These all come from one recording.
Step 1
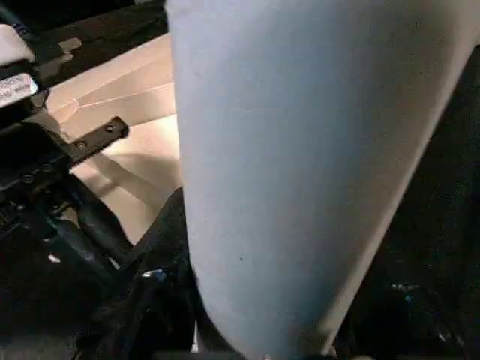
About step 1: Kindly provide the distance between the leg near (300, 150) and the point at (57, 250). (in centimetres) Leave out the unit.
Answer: 21.5
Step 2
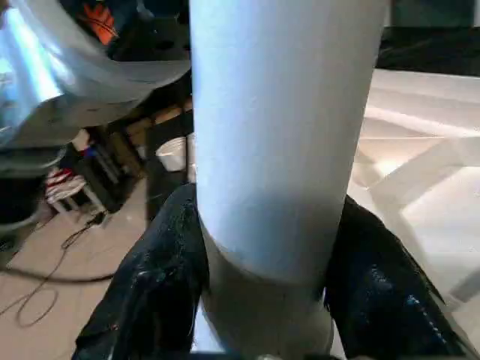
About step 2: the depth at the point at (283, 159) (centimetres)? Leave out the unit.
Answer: 6.1
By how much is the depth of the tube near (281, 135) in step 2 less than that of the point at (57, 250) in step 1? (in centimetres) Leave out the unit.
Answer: 14.4
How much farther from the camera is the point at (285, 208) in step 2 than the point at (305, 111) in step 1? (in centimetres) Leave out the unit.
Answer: 2.3
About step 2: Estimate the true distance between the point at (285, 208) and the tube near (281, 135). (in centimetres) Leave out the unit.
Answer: 1.7
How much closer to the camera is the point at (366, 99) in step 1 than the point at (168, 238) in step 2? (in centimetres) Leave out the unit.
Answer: 3.2
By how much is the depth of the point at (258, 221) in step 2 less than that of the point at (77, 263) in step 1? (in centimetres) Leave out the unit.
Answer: 13.5
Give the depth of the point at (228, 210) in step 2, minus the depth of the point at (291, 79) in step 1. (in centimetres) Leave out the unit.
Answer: 2.8
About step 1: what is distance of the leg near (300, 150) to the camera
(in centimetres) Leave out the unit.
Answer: 4.5
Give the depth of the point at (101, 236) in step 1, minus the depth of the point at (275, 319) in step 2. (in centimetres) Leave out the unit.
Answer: 12.6
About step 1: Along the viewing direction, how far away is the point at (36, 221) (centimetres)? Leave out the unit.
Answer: 19.7
